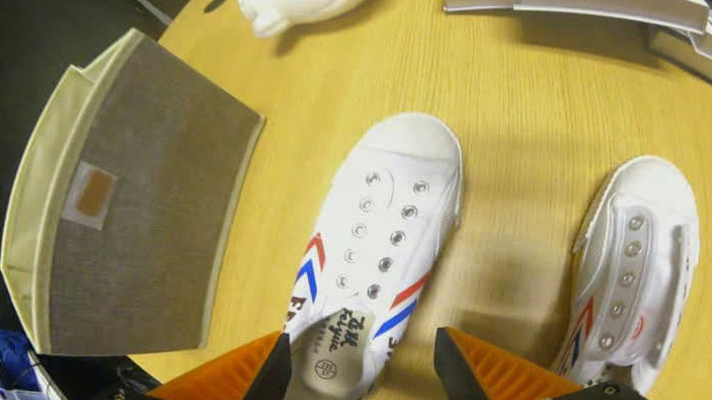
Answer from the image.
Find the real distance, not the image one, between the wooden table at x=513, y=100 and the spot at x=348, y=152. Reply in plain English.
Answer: Around 5.7 inches.
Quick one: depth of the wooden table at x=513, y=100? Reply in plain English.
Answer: 9.2 inches or so.
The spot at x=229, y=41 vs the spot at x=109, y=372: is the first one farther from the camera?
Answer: Nope
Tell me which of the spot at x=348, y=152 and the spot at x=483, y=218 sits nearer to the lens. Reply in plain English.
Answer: The spot at x=483, y=218.
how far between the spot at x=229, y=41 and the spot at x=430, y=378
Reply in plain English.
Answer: Around 20.4 inches, point to point.
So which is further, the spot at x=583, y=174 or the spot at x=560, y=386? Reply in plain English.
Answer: The spot at x=583, y=174 is deeper.
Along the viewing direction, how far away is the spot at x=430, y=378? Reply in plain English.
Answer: The spot at x=430, y=378 sits about 7.9 inches away.
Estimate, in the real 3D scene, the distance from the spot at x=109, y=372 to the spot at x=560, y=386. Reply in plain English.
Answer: That's roughly 51.9 inches.
